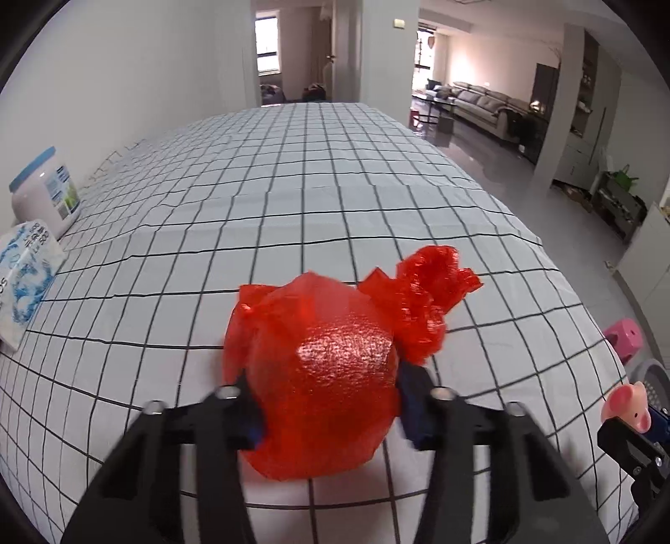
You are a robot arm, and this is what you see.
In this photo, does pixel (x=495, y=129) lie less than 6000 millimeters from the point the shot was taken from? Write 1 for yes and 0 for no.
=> 1
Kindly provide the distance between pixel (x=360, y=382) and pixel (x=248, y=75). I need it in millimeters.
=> roughly 2094 millimeters
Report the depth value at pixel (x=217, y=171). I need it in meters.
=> roughly 0.322 meters
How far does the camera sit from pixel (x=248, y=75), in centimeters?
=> roughly 135.4 centimeters
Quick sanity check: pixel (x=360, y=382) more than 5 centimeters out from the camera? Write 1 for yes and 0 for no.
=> 1
